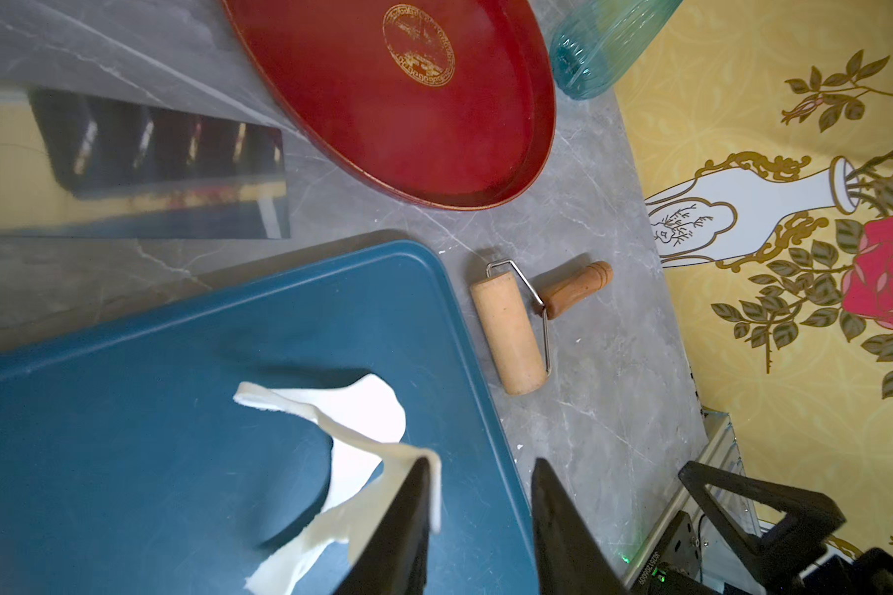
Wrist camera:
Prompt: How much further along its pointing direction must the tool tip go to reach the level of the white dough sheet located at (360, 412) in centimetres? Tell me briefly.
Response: 9.8 cm or so.

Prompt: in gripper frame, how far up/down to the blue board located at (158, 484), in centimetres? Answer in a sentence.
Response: In the gripper frame, the vertical correction needed to align with the blue board located at (158, 484) is 6.9 cm down.

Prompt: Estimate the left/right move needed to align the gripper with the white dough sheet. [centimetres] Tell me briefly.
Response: 7.7 cm left or so.

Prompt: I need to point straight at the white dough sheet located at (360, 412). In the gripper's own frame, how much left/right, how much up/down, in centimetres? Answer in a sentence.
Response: The gripper should go 7.7 cm left and 7.9 cm down.

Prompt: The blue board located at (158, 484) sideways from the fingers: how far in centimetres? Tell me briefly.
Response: Around 15.9 cm left.

